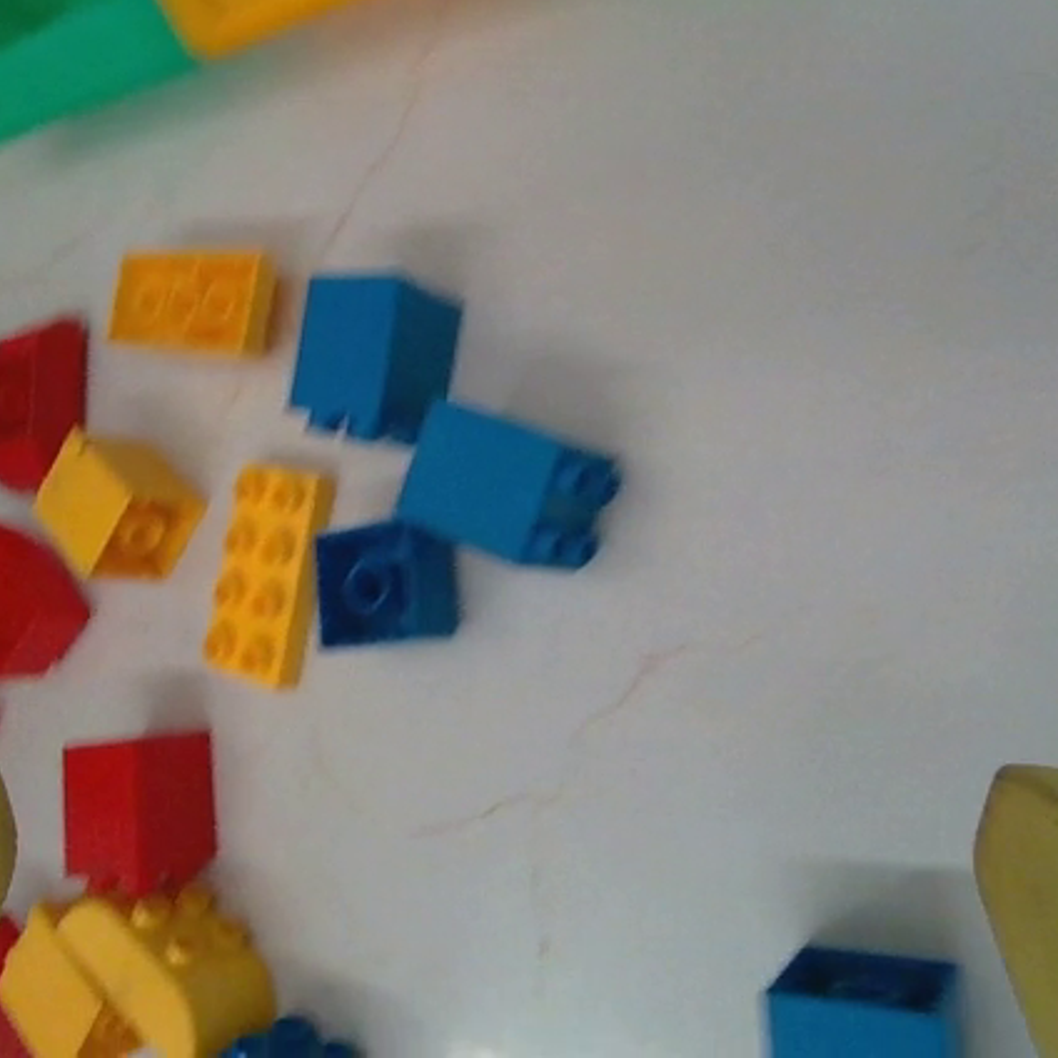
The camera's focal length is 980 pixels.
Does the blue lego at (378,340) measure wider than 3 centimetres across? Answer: yes
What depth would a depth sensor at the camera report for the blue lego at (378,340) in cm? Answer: Somewhere near 25.3 centimetres.
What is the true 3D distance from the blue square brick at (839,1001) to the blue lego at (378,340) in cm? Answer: Roughly 17.6 centimetres.
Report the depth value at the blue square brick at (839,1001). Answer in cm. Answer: The camera is 17.8 centimetres from the blue square brick at (839,1001).
